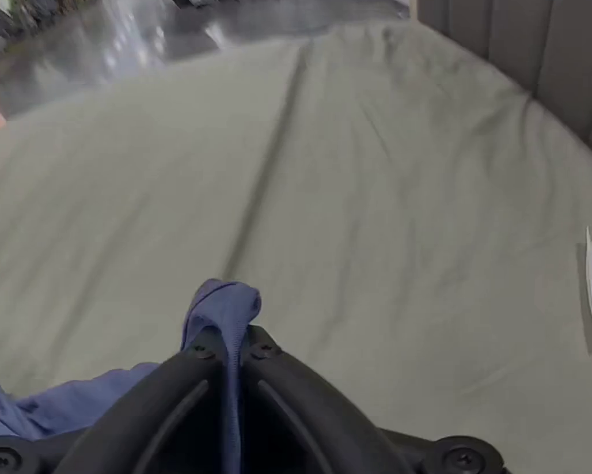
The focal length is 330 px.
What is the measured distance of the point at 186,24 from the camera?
8.267 feet

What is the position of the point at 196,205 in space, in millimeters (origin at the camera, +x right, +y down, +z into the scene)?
(-136, -42, 432)

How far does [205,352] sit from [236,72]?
2.360 feet

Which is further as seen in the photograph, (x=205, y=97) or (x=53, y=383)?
(x=205, y=97)

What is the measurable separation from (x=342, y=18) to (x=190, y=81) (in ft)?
7.005

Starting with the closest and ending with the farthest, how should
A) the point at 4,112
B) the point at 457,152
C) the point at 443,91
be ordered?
the point at 457,152 < the point at 443,91 < the point at 4,112

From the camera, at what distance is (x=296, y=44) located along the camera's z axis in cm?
76.1

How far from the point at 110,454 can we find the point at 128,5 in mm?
5544

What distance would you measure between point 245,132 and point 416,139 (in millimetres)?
282

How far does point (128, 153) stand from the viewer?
52.0cm

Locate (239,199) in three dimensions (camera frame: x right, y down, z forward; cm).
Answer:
(-7.5, -5.0, 43.5)

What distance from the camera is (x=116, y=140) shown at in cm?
55.0

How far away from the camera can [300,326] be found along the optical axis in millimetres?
329

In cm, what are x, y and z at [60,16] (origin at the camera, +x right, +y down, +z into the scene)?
(-428.8, -410.4, 403.6)

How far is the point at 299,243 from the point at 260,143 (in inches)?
8.02

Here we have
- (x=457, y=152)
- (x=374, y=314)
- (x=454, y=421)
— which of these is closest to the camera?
(x=454, y=421)

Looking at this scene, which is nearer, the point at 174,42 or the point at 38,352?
the point at 38,352

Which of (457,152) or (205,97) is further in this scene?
(205,97)

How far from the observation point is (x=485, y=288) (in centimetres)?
33.7

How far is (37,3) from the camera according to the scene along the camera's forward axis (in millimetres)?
3562

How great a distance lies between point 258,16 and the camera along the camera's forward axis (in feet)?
7.886

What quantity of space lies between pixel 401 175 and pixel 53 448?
461 millimetres

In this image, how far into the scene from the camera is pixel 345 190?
43.4 cm
